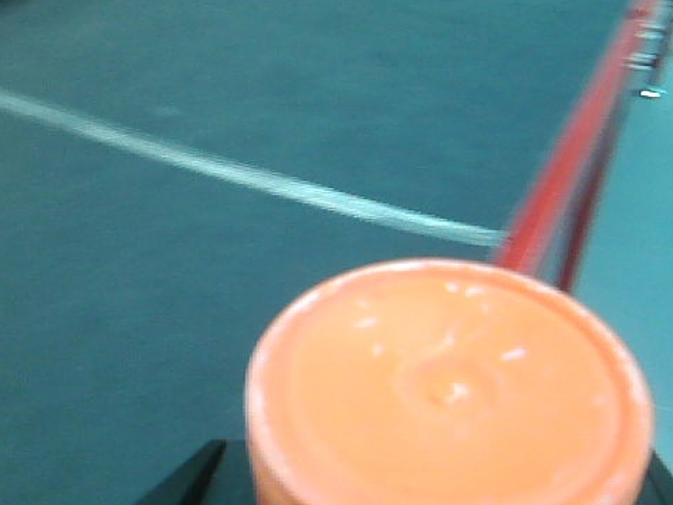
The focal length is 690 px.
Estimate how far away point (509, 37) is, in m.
1.01
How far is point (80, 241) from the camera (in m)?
0.67
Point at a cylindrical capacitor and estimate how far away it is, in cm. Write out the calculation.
Location: (449, 428)
Endpoints: (250, 455), (649, 455)
Apparent size = 649 - 250 = 399 px
Real size ≈ 4.8 cm
Depth = focal length × real size / apparent size = 690 × 4.8 / 399 = 8.3 cm
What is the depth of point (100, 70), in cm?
93.0
